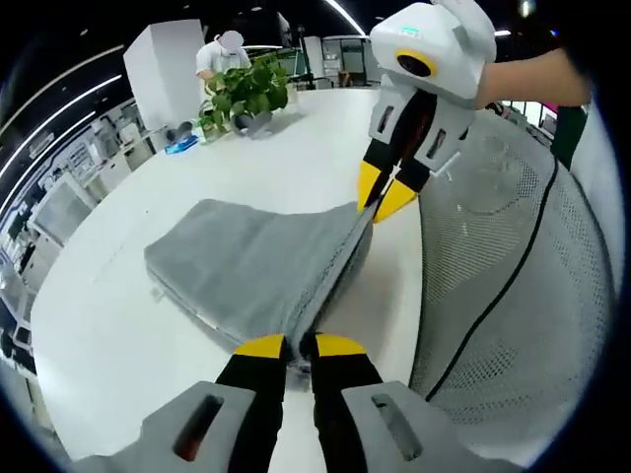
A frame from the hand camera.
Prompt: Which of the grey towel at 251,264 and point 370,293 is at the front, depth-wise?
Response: point 370,293

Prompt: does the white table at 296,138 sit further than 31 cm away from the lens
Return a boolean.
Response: True

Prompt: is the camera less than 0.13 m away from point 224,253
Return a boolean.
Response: False

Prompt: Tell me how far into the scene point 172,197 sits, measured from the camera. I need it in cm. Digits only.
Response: 44.2

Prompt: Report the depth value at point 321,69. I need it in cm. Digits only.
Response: 487.7

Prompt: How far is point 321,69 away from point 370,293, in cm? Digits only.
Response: 709.2

